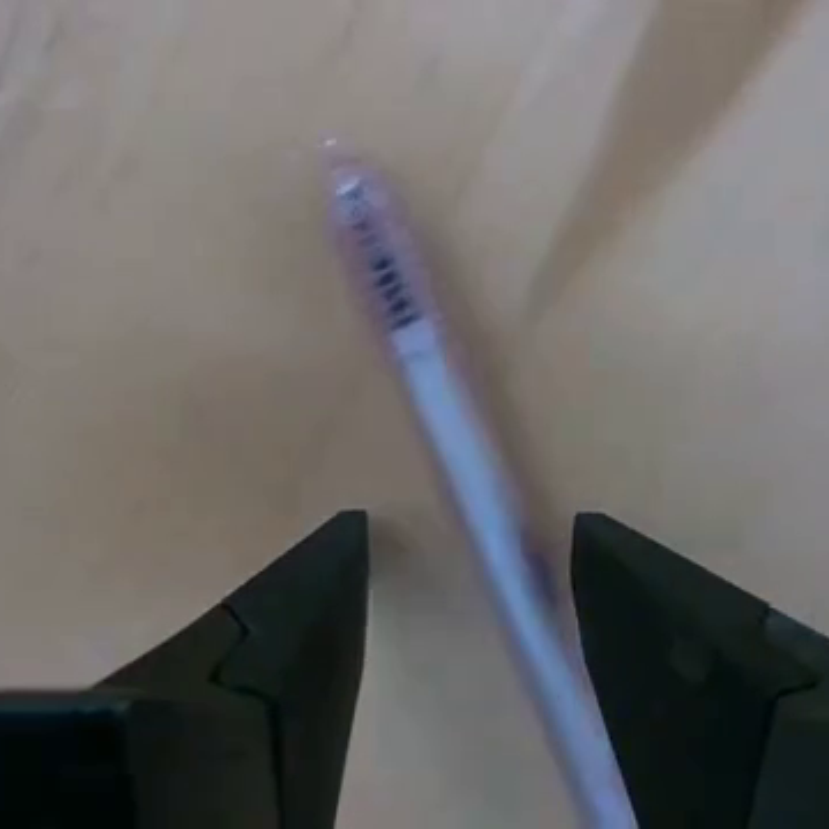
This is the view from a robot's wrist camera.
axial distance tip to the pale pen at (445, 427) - 0.006 metres
